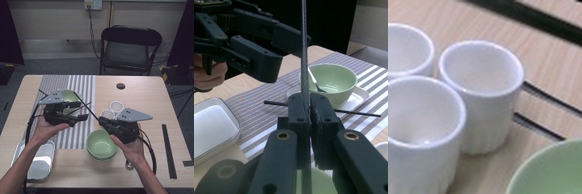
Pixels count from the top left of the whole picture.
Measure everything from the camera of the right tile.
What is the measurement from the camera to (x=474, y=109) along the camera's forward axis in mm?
297

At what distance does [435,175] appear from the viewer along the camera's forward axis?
0.904 ft

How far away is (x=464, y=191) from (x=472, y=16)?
0.761ft

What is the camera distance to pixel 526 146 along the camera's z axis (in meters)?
0.356

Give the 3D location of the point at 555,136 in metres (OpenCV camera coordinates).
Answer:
(0.059, 0.033, 0.369)

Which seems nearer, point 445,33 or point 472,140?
point 472,140

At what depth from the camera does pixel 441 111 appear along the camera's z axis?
0.297 metres

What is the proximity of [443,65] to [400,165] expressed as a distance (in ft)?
0.269

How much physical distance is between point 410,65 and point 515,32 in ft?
0.561

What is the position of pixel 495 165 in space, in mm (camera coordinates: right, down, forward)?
(8, 52, 336)

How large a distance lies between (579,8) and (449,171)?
0.331 m

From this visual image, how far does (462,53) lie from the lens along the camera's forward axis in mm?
328

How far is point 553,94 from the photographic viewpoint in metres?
0.409

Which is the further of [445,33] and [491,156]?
[445,33]

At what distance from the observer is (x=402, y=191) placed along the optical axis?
28.1cm

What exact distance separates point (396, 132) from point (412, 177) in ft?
0.173

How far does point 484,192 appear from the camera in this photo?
317mm

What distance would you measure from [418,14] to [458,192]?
0.230 metres

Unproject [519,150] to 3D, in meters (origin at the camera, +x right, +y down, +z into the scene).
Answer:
(0.027, 0.042, 0.352)

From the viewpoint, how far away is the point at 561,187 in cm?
26.5
